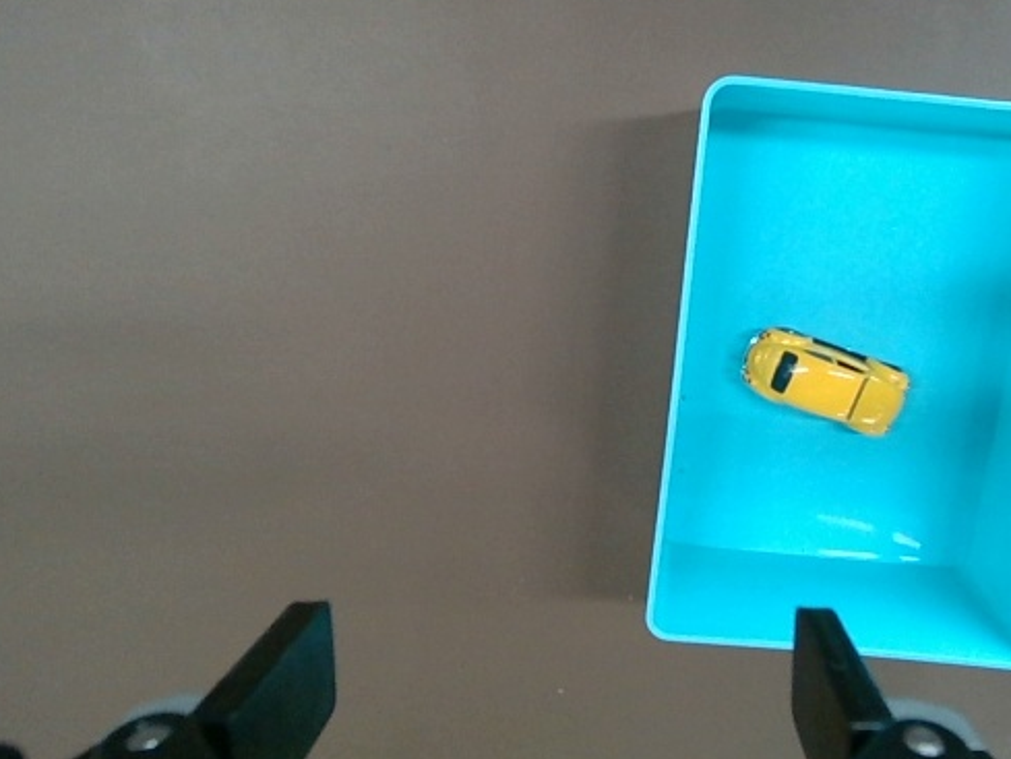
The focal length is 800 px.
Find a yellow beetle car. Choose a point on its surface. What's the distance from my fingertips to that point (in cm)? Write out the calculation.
Where the fingertips would meet: pixel (570, 627), depth ~ 16.4 cm
Yellow beetle car: pixel (805, 373), depth ~ 49.6 cm
Forward = object depth - fingertip depth = 49.6 - 16.4 = 33.2 cm
Right of the fingertips ~ 12.3 cm
Down from the fingertips ~ -3.7 cm
Distance = sqrt(forward**2 + right**2 + down**2) = sqrt(33.2**2 + 12.3**2 + (-3.7)**2) = 35.6 cm
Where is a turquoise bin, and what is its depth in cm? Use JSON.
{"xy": [960, 240], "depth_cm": 51.0}
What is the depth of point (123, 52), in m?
0.492
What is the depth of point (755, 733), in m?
0.600
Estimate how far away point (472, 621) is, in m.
0.582
